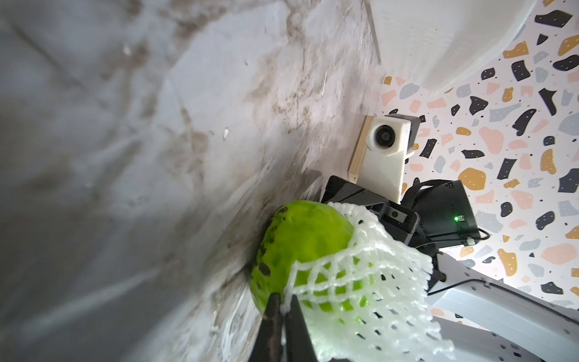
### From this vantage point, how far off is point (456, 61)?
Around 188 mm

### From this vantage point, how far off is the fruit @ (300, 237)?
Around 107 mm

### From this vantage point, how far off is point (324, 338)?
Around 91 mm

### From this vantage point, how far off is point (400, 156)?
Around 200 mm

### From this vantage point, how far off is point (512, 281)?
Around 559 mm

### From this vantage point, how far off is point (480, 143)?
Around 534 mm

